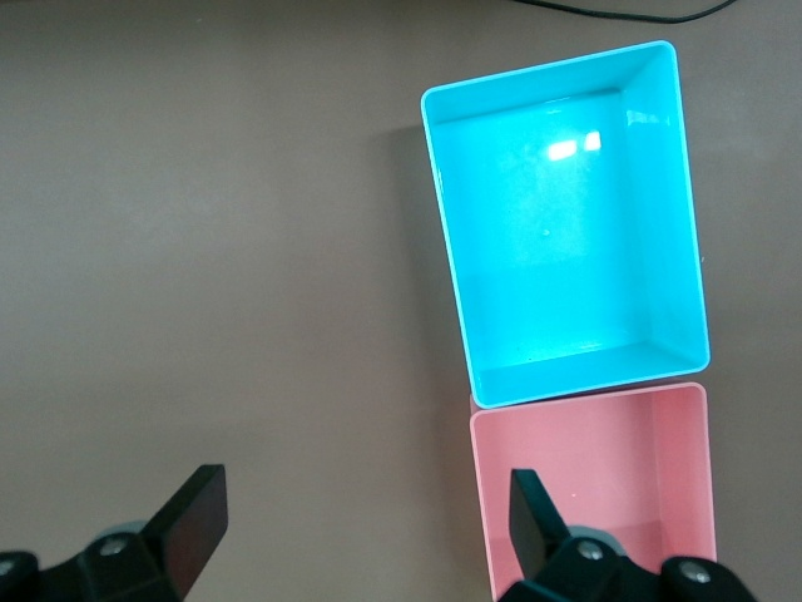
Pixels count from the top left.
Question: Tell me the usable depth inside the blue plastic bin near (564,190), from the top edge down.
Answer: Around 97 mm

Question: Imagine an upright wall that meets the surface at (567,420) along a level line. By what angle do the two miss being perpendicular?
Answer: Around 0 deg

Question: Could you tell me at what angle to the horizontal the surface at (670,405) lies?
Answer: Around 85 deg

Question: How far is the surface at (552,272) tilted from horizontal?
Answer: Around 0 deg

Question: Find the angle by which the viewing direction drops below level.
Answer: Around 83 deg

